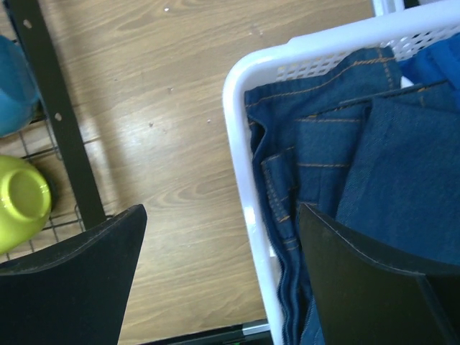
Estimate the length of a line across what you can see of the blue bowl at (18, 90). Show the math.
True span ≈ 8.6 cm
Edge pixels: (19, 48), (19, 129)
Apparent span = 129 - 48 = 81 px
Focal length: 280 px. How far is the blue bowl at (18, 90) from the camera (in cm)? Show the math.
Depth = focal length * true span / apparent span = 280 * 8.6 / 81 = 29.7 cm
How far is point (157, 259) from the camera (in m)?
0.371
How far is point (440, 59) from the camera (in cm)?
24.1
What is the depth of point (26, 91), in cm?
29.0
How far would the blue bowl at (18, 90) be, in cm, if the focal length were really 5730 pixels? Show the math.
Depth = focal length * true span / apparent span = 5730 * 8.6 / 81 = 608.4 cm
